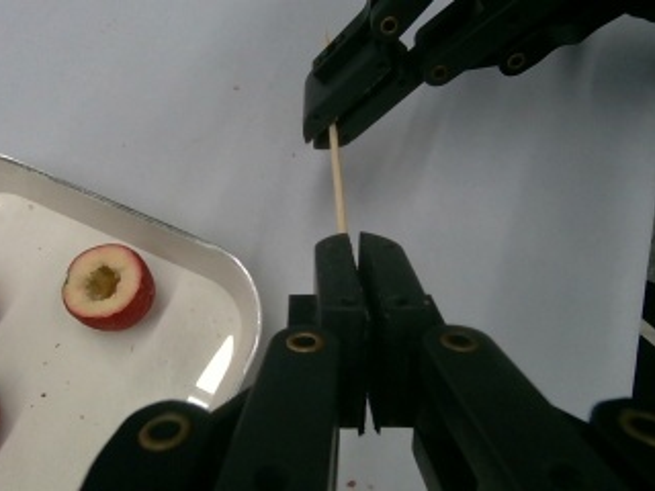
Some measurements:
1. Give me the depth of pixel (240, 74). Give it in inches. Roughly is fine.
8 in
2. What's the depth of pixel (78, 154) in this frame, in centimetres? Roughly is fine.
19 cm
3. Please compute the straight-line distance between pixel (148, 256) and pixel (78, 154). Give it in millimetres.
64 mm
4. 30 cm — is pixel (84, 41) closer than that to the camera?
yes
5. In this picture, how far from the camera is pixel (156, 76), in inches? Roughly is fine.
8 in
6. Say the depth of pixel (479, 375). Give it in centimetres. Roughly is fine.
6 cm
